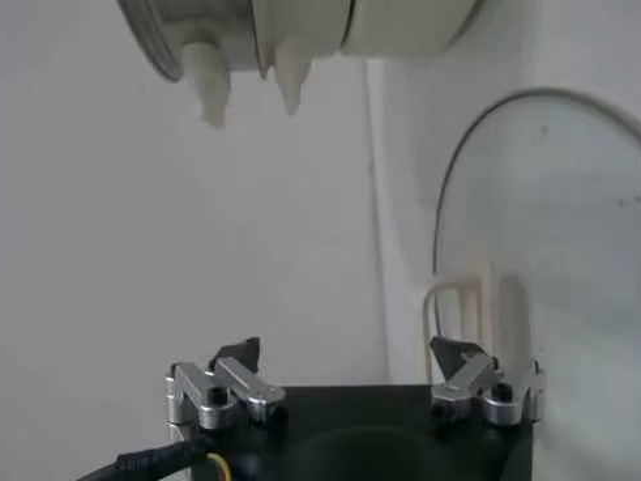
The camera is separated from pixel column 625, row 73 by 17 centimeters.
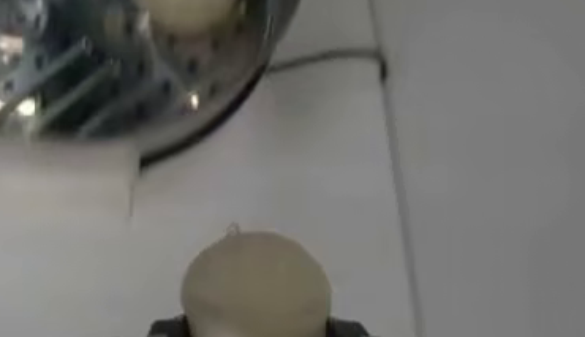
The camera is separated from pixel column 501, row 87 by 66 centimeters.
